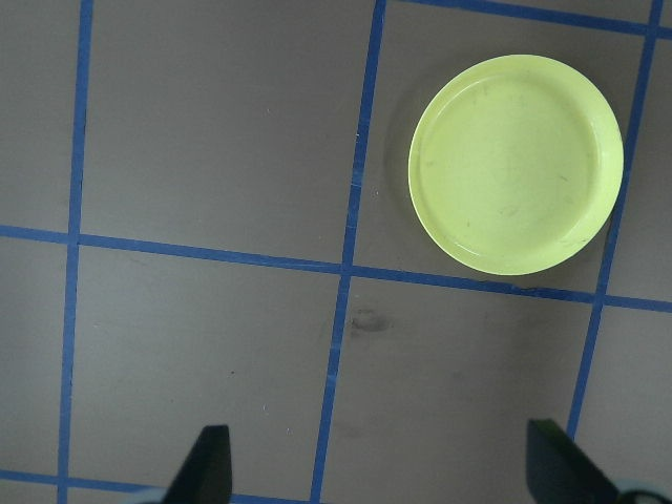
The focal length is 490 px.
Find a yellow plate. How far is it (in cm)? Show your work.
Position in the image: (517, 156)
Edge pixels: (515, 55), (515, 274)
Size in pixels = 274 - 55 = 219 px
Actual size ≈ 18.9 cm
Distance = focal length · actual size / size in pixels = 490 · 18.9 / 219 = 42.3 cm
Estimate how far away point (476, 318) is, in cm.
45.8
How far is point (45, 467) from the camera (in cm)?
47.1
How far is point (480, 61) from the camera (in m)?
0.42
